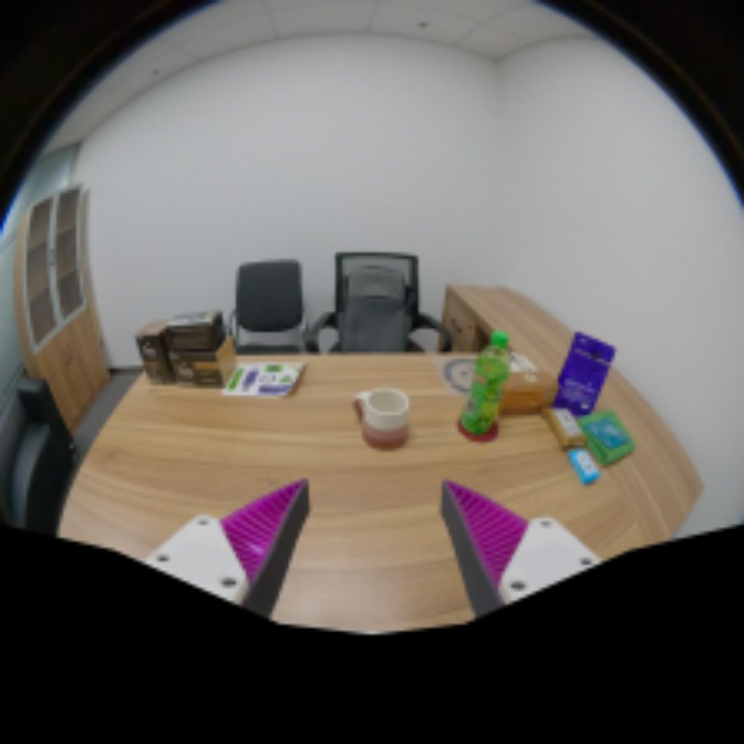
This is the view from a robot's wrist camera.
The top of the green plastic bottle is 19.4 cm above the tabletop.
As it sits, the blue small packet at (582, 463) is 2.3 cm tall.
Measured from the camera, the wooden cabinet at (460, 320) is 130.9 cm away.
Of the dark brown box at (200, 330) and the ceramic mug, the dark brown box is taller.
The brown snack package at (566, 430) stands 3.3 cm high.
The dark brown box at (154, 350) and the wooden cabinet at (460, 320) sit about 122.0 cm from each other.
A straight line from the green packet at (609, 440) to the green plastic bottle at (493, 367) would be 34.4 cm long.
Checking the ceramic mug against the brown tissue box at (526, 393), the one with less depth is the ceramic mug.
